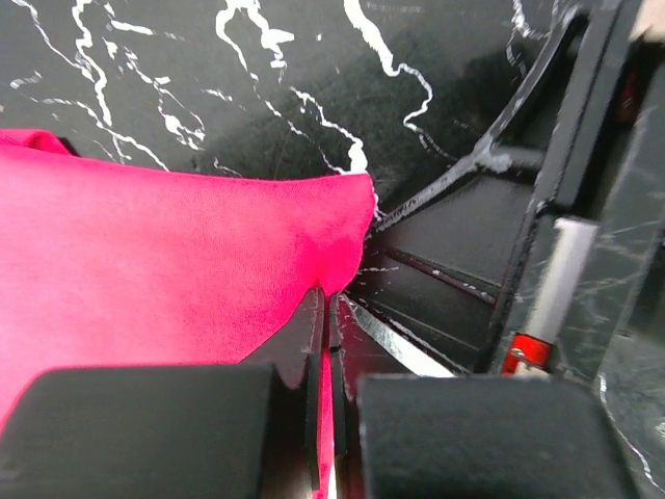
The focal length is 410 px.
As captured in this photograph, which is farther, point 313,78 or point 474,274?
point 313,78

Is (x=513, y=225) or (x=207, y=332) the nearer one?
(x=513, y=225)

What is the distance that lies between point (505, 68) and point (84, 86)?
0.182 m

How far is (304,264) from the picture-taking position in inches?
5.75

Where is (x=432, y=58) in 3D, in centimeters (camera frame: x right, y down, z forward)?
(4.2, -8.3, 17.1)

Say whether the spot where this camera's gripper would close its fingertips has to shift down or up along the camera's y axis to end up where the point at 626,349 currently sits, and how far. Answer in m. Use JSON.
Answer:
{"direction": "down", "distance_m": 0.023}

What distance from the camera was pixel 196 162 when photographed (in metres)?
0.176

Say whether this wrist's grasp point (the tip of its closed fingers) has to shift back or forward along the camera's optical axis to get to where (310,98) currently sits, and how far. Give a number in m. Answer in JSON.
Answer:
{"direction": "forward", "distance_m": 0.024}

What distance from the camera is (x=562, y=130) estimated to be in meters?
0.096

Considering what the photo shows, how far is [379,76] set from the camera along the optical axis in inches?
6.78

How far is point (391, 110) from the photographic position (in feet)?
0.567

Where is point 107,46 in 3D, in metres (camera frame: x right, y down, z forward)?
(-0.098, -0.090, 0.174)

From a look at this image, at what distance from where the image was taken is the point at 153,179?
141mm

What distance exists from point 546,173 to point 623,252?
0.026 m

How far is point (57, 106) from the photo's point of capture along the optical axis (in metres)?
0.176

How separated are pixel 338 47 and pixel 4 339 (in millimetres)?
172

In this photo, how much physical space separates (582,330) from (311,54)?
0.147 m

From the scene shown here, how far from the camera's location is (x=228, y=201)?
5.59 inches

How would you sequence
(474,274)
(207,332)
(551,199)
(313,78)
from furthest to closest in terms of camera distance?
(313,78), (207,332), (474,274), (551,199)

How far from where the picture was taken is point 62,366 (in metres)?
0.152

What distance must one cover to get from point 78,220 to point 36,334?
4.5cm

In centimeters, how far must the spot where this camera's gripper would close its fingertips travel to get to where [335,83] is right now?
9.5

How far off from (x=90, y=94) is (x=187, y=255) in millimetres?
94

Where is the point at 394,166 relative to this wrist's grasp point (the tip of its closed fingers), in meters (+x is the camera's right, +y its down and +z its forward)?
(0.028, -0.056, 0.025)

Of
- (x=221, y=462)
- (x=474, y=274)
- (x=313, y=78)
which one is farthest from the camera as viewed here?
(x=313, y=78)

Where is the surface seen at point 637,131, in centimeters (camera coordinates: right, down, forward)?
(6.0, -2.4, 7.9)

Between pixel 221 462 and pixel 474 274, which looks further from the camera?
pixel 474 274
